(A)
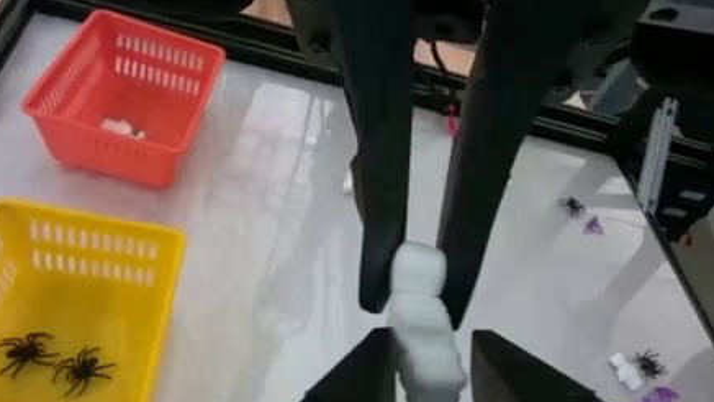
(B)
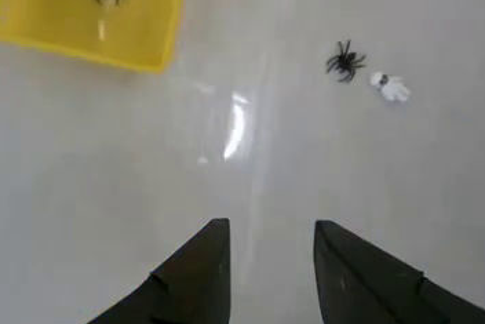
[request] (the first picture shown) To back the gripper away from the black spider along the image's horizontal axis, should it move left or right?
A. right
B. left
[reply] A
